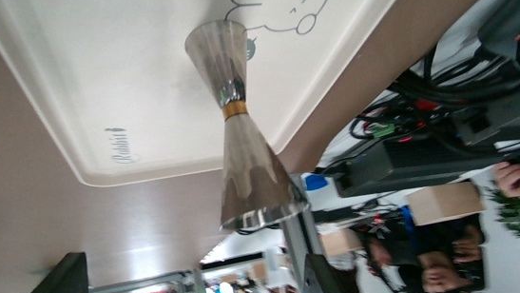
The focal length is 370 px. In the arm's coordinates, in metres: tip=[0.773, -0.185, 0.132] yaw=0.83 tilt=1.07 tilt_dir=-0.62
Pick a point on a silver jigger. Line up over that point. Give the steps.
Silver jigger: pixel (260, 196)
Going straight down, the gripper lands at: (150, 38)
Gap right in the image: about 0.036 m
Gap up in the image: about 0.011 m (as if seen from straight overhead; perspective puts the point's pixel below the landing spot)
Image right, in the arm's axes = (cos(yaw), sin(yaw)) = (cos(0.83), sin(0.83)) = (0.675, 0.738)
Image up, in the arm's axes = (-sin(yaw), cos(yaw)) = (-0.738, 0.675)
Move = gap right * image right + gap up * image up = 0.036 * (0.675, 0.738) + 0.011 * (-0.738, 0.675) = (0.016, 0.034) m
Goal = tip + move = (0.773, -0.185) + (0.016, 0.034) = (0.789, -0.151) m
Length of the move = sqrt(0.016^2 + 0.034^2) = 0.038 m
Already lined up (within 0.02 m)? 0.038 >= 0.02, so no
